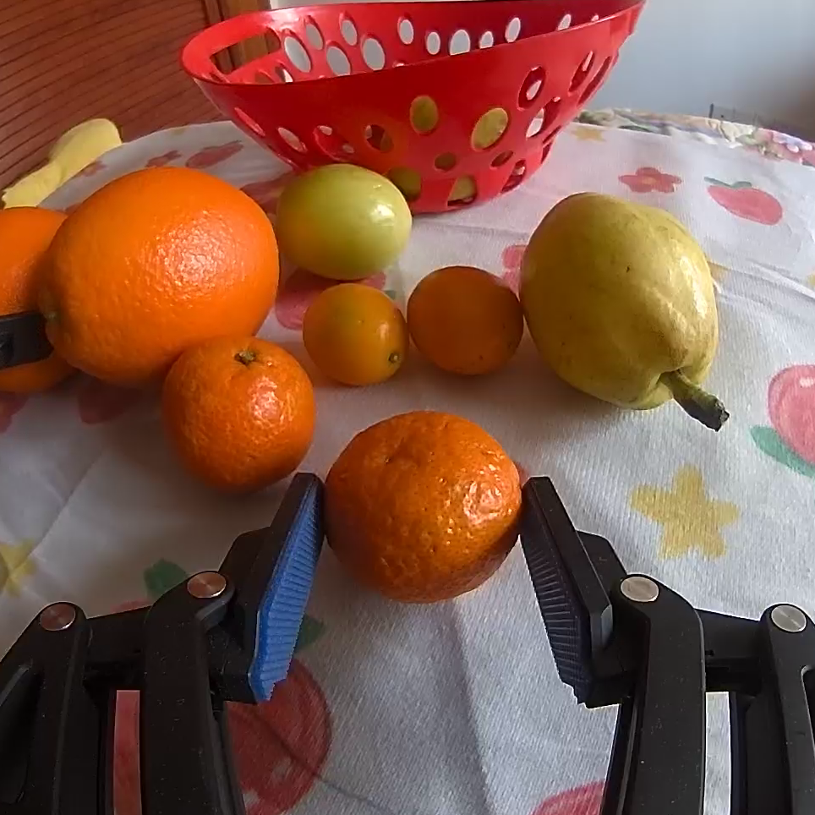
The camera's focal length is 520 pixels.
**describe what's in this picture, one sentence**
A gripper's two black jaws are on either side of an orange citrus fruit on a patterned tablecloth, with more orange and yellow-green fruit and a red basket with holes behind it.

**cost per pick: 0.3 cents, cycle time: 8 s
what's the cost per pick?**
The cost per pick is 0.3 cents.

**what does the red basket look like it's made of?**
The red basket looks like it's made of plastic.

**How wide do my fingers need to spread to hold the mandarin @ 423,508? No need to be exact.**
42 millimeters

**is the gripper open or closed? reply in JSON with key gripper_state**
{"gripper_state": "open"}

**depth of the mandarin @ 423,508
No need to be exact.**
100 millimeters

